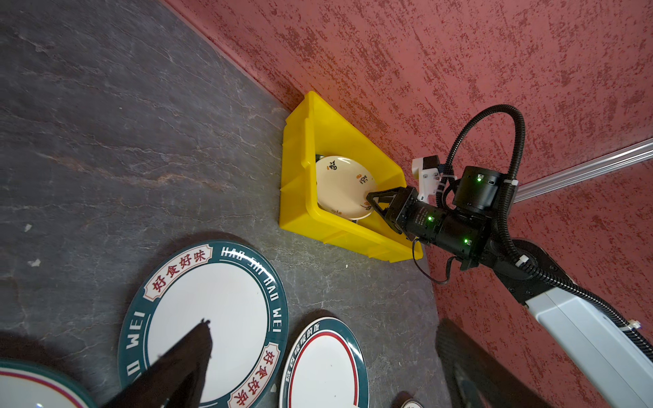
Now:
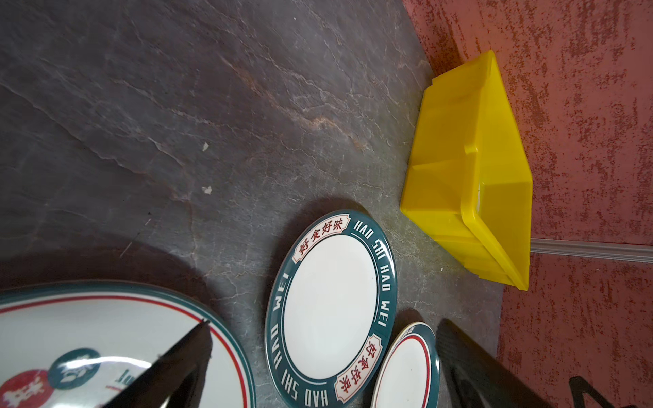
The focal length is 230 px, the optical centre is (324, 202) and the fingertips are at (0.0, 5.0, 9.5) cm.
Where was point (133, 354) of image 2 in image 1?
out of view
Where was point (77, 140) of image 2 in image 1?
out of view
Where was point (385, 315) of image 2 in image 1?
[278, 321]
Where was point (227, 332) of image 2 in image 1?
[68, 383]
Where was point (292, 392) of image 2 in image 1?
out of view
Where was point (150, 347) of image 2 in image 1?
out of view
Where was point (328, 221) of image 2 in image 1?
[183, 255]
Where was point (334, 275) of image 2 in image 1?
[208, 301]
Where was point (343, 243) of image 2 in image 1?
[213, 271]
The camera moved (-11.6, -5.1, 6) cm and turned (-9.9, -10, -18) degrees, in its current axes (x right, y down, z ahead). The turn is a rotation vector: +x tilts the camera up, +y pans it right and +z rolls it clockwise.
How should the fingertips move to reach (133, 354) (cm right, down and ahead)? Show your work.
Same point in image 1: out of view, so can't triangulate
Depth ≈ 13.1 cm
Right of the camera ≈ -10.9 cm
Down from the camera ≈ 8.2 cm
Offset = (right, down, depth) - fingertips = (-10.9, 8.2, 13.1) - (0.0, 5.0, 9.5) = (-10.9, 3.2, 3.6) cm
Is that point where the fingertips would close? no
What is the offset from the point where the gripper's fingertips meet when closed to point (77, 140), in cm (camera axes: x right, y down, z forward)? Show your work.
Same point in image 1: out of view, so can't triangulate
Depth ≈ 12.5 cm
Right of the camera ≈ -13.5 cm
Down from the camera ≈ -3.2 cm
Offset = (right, down, depth) - fingertips = (-13.5, -3.2, 12.5) - (0.0, 5.0, 9.5) = (-13.5, -8.2, 3.0) cm
Is that point where the fingertips would close? no
